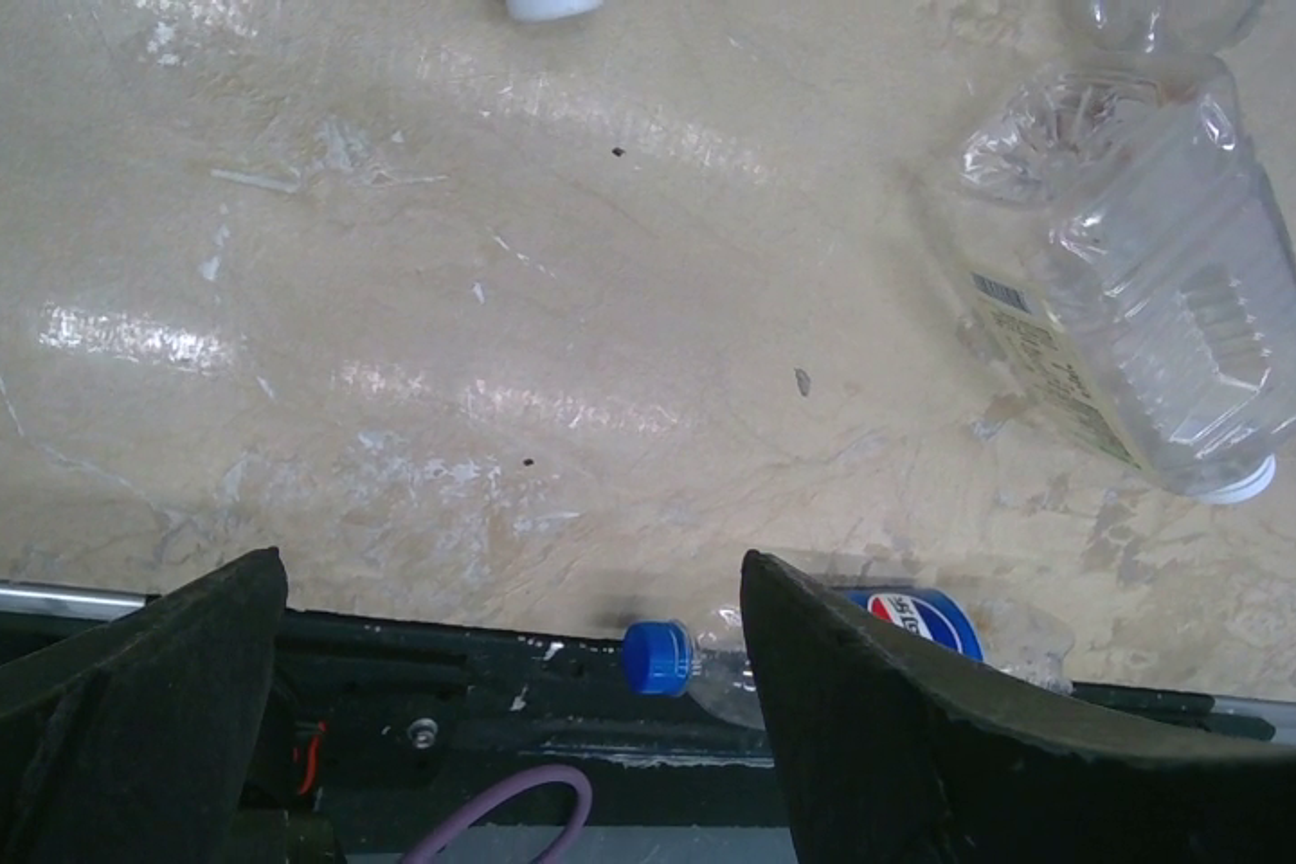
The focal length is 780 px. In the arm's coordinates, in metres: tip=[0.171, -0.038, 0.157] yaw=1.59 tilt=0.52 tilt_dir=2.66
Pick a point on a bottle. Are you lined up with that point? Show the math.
Bottle: at (683, 657)
Spot straight below the gripper: (420, 352)
Error right in the picture ≈ 0.099 m
Error up in the picture ≈ -0.130 m
Picture right, in the arm's axes = (cos(yaw), sin(yaw)) = (cos(1.59), sin(1.59)) = (-0.019, 1.000)
Picture up, in the arm's axes = (-sin(yaw), cos(yaw)) = (-1.000, -0.019)
Move = error right · picture right + error up · picture up = 0.099 · (-0.019, 1.000) + (-0.130) · (-1.000, -0.019) = (0.128, 0.101) m
New position = tip + move = (0.171, -0.038) + (0.128, 0.101) = (0.299, 0.063) m
Distance to move = √(0.128² + 0.101²) = 0.163 m
Lined up (within 0.02 m)? 0.163 ≥ 0.02, so no
